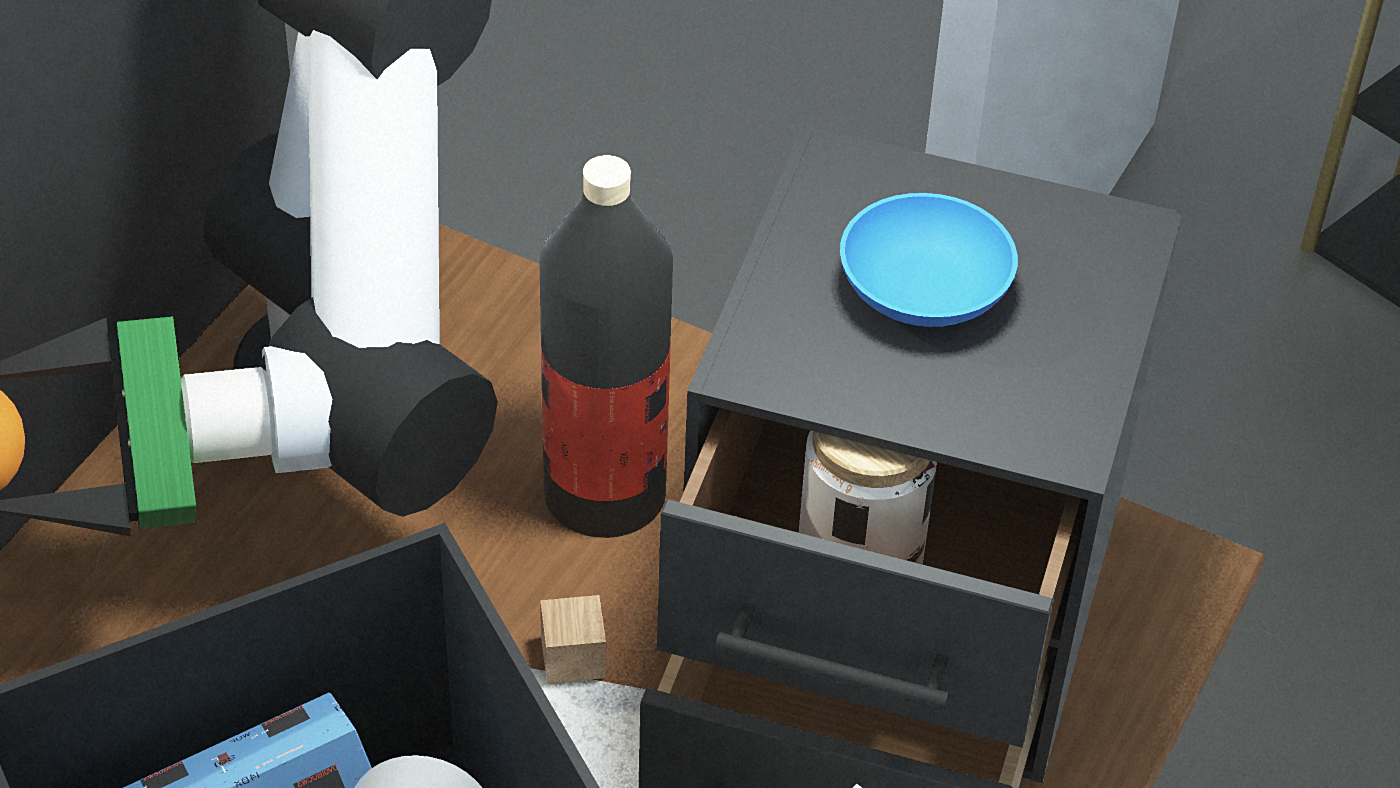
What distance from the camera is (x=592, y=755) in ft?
5.880

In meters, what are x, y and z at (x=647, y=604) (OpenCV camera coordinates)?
(-0.036, 0.146, 1.881)

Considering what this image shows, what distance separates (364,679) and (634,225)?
336mm

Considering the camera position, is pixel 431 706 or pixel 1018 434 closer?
pixel 1018 434

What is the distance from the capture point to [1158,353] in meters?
2.963

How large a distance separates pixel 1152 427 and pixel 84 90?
138.9 centimetres

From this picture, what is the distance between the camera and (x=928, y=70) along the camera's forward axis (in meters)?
3.276

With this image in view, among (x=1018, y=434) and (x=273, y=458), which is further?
(x=273, y=458)

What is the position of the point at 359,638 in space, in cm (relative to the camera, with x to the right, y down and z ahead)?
(-21.0, 15.0, 166.5)

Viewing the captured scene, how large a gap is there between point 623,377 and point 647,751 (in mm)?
261

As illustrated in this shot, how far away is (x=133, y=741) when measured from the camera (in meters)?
1.629

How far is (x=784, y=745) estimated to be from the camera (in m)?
1.638

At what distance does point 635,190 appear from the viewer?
122.68 inches

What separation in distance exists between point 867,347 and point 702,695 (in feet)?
0.987

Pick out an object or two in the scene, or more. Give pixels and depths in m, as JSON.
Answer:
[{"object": "bowl", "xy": [928, 259], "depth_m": 1.698}, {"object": "cube", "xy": [573, 639], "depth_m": 1.807}]

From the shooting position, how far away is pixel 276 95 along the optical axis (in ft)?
6.932

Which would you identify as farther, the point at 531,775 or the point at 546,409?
the point at 546,409

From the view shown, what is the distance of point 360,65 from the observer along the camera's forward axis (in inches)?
68.84
